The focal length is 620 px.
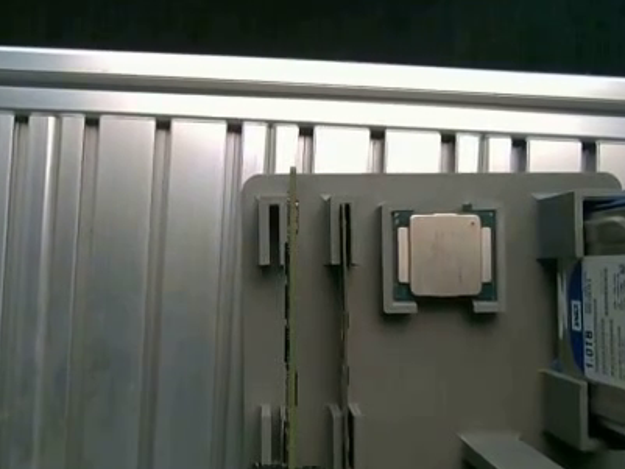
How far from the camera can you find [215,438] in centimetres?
32.6

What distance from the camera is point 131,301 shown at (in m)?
0.33

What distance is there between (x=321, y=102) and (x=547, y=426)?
0.704 feet

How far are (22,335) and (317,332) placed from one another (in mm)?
161

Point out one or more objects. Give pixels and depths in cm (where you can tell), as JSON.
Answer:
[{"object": "ram", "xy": [293, 320]}, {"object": "holder", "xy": [449, 399], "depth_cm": 33.7}]

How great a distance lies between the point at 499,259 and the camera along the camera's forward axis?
0.33 m

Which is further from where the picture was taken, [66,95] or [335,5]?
[335,5]

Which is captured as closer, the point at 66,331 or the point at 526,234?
the point at 66,331

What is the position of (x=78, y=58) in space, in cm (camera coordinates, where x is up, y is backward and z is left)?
(9.8, -33.4, 13.1)

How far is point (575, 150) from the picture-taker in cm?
35.9

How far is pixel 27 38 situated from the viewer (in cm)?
116.2

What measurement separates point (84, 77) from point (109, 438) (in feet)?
0.66

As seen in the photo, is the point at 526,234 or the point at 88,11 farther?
the point at 88,11

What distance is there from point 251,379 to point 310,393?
0.107ft

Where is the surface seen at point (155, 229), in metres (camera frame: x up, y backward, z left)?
(0.002, -0.334, 0.087)

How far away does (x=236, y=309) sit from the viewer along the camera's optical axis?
1.094 feet

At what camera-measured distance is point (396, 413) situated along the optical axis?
0.33m

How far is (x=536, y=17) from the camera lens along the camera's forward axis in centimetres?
128.8
